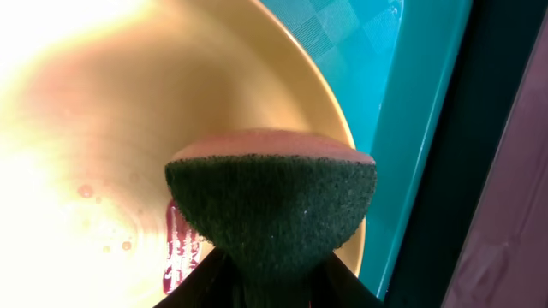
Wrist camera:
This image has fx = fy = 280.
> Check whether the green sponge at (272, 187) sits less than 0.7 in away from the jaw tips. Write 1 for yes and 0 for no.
0
